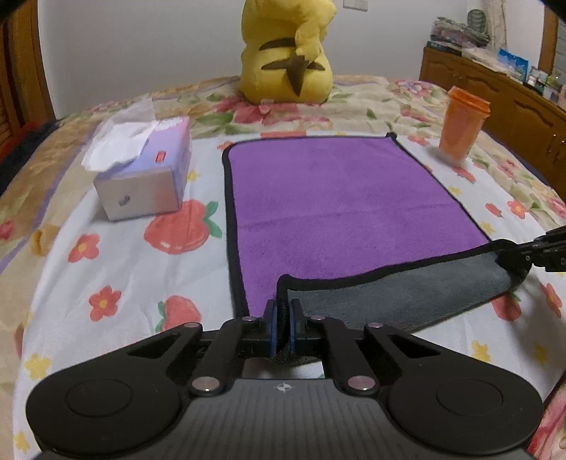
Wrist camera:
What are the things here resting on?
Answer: A table with floral coverings
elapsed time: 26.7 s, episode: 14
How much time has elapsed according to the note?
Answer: The elapsed time is 26.7 s.
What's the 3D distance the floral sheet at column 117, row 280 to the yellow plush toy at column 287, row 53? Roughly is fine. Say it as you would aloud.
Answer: Five hundred sixty-four millimetres.
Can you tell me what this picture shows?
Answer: A black gripper reaches over a dark-edged cloth that is partly folded on a table, with a tissue box, a cup and a yellow toy around it.
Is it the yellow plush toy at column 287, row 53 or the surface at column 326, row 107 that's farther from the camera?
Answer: The surface at column 326, row 107.
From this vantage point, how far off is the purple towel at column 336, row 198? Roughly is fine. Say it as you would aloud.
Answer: Two hundred eighty-one millimetres.
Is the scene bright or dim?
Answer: Bright
